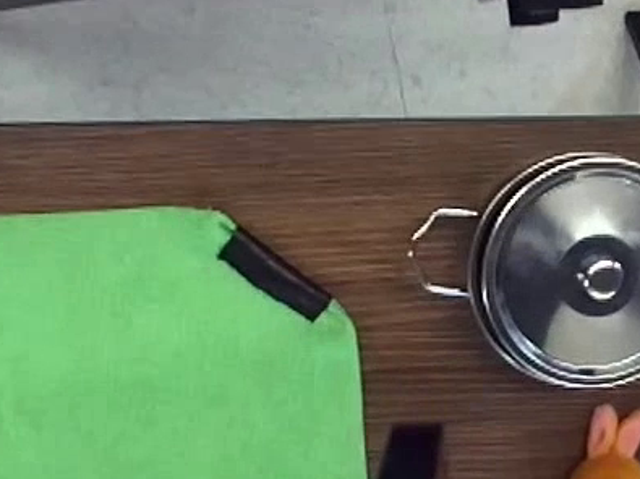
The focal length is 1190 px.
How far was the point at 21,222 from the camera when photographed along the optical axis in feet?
1.71

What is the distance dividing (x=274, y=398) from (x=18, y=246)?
0.12 meters

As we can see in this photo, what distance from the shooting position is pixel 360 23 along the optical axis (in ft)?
3.78

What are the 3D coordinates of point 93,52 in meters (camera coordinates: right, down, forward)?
(-0.193, -0.164, 1.143)

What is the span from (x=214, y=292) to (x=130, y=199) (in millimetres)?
51

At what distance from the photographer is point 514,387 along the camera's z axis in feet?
1.71

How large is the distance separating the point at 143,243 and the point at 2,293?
0.06 m

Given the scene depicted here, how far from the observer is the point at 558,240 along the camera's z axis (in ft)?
1.61

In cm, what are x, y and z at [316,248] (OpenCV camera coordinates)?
(0.0, 0.4, 51.9)

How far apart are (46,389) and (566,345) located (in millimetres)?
217

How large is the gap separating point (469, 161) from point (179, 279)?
0.430 ft

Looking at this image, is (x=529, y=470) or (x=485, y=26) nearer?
(x=529, y=470)

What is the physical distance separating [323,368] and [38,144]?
0.14m

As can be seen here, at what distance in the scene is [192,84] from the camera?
3.774 ft

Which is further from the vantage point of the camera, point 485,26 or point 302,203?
point 485,26

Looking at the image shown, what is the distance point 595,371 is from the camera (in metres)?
0.49

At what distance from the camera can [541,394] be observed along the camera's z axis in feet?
1.71

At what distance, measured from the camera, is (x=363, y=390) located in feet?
1.73

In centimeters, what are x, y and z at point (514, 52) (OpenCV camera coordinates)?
(18.8, -18.2, 115.6)

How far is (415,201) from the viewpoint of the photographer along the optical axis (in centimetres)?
51.5
